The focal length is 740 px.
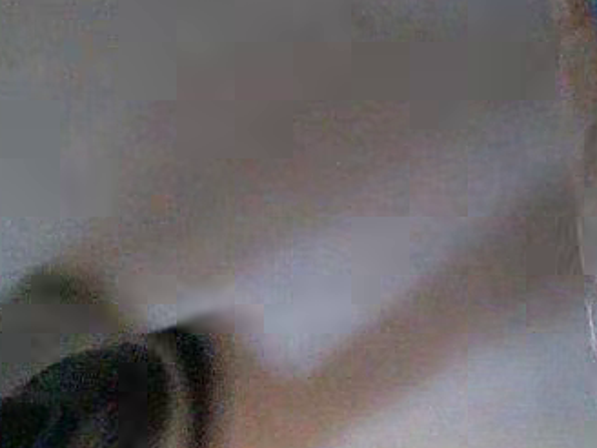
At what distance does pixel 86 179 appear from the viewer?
610 millimetres

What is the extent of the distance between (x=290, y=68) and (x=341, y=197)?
0.368 ft

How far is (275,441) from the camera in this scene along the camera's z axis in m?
0.608

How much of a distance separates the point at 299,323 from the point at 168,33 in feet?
0.839

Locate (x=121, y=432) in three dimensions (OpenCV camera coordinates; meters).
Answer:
(-0.021, 0.024, 0.085)

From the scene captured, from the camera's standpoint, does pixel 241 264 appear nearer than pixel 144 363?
No

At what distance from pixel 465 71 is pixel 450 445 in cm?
31.4

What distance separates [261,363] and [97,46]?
0.939 ft

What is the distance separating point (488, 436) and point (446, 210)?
0.197 metres

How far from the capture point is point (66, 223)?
2.004 ft

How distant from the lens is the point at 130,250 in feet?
2.009

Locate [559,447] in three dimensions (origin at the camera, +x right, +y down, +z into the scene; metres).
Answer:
(0.226, 0.193, 0.606)

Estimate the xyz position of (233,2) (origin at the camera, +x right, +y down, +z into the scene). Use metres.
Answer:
(-0.051, -0.176, 0.611)

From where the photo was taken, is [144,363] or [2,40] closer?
[144,363]

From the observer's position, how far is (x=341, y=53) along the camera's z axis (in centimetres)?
61.1

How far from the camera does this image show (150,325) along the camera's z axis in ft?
2.011

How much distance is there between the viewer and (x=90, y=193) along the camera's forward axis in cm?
61.1

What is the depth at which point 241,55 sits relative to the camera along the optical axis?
0.612 m

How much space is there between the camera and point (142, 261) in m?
0.613

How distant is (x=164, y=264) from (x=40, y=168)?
12.4 centimetres
